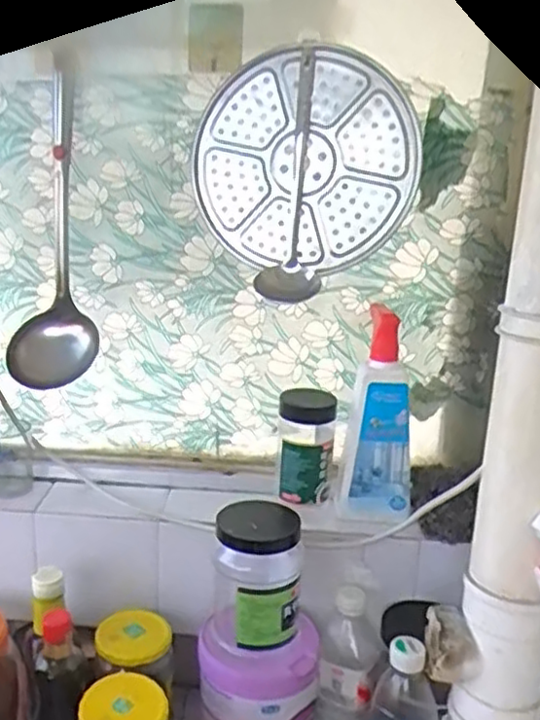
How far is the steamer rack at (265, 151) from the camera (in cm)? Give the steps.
Endpoints: (319, 42), (319, 274)
Physical size ≈ 25.7 cm
Size in pixels = 274 - 42 = 232 px
Focal length ≈ 680 px
Depth = focal length × physical size / size in pixels = 680 × 25.7 / 232 = 75.3 cm
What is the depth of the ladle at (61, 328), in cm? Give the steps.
Endpoints: (71, 79), (19, 384)
Physical size ≈ 34.5 cm
Size in pixels = √((71 - 19)² + (384 - 79)²) = 309 px
Depth = focal length × physical size / size in pixels = 680 × 34.5 / 309 = 75.9 cm
